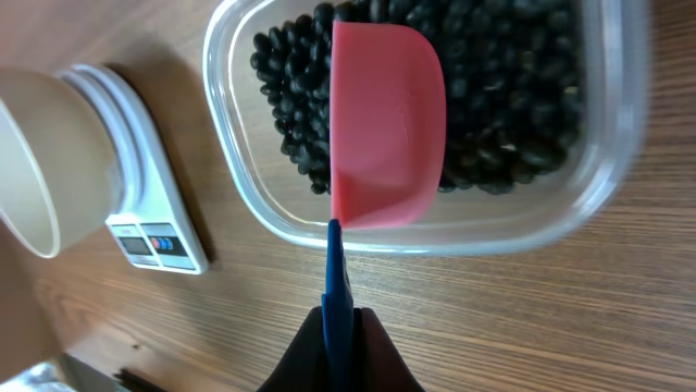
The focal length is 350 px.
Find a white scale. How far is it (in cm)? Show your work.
Location: (150, 227)
Endpoints: (87, 65), (168, 272)
Span in pixels = √((168 - 87)² + (272 - 65)²) = 222 px
True span ≈ 21.7 cm
Distance = focal length × true span / span in pixels = 350 × 21.7 / 222 = 34.2 cm
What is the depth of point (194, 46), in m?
0.27
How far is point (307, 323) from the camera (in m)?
0.08
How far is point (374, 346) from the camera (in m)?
0.07
